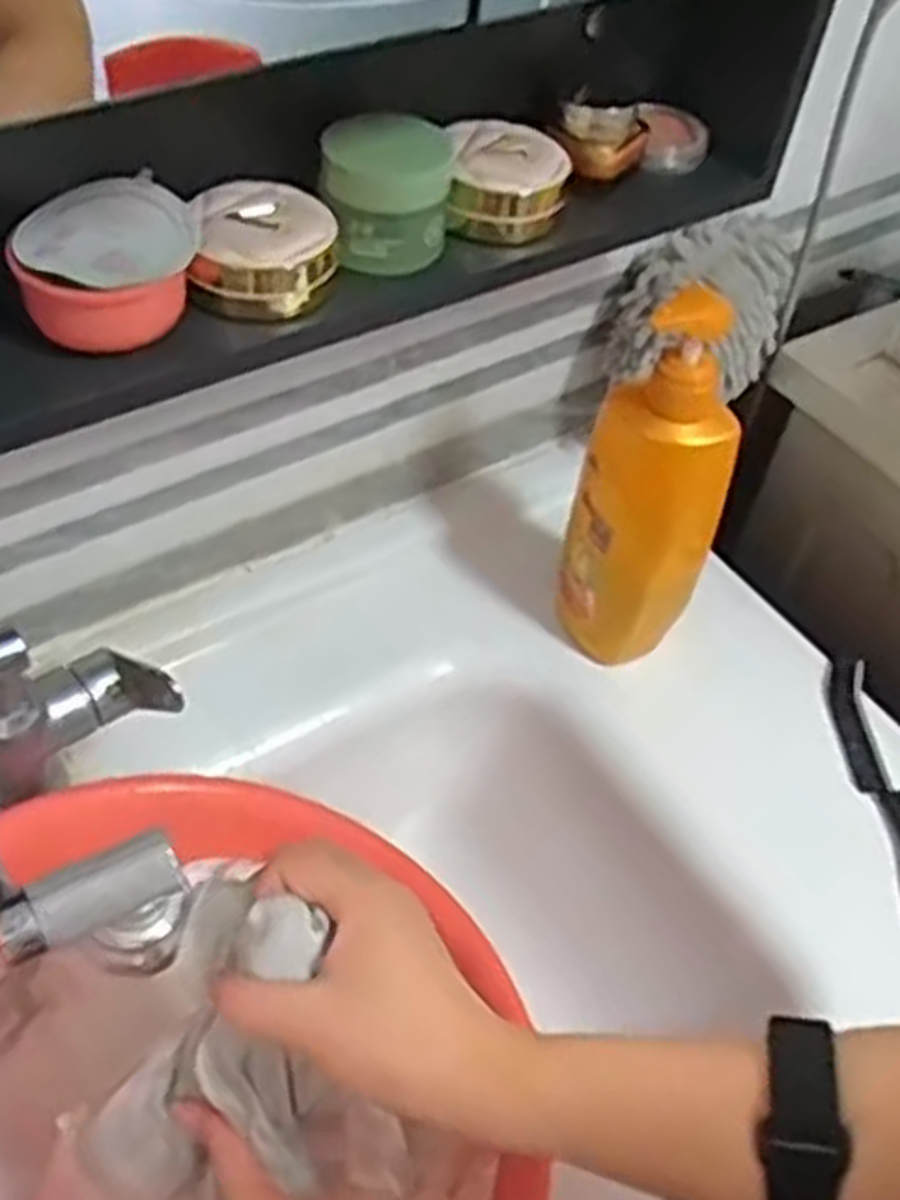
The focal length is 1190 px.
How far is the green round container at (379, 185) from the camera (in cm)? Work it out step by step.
Edges: (387, 112), (387, 277)
Physical size ≈ 7.9 cm
Size in pixels = 277 − 112 = 165 px
Distance = focal length × physical size ÷ size in pixels = 1190 × 7.9 ÷ 165 = 57.0 cm
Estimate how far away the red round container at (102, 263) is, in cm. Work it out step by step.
Edges: (5, 247), (198, 247)
Physical size ≈ 8.5 cm
Size in pixels = 198 − 5 = 193 px
Distance = focal length × physical size ÷ size in pixels = 1190 × 8.5 ÷ 193 = 52.4 cm
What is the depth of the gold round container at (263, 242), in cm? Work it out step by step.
Edges: (189, 269), (337, 268)
Physical size ≈ 6.9 cm
Size in pixels = √((337 − 189)² + (269 − 268)²) = 148 px
Distance = focal length × physical size ÷ size in pixels = 1190 × 6.9 ÷ 148 = 55.5 cm
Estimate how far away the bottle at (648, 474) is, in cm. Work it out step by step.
Edges: (701, 284), (605, 665)
Physical size ≈ 23.9 cm
Size in pixels = √((701 − 605)² + (665 − 284)²) = 393 px
Distance = focal length × physical size ÷ size in pixels = 1190 × 23.9 ÷ 393 = 72.4 cm
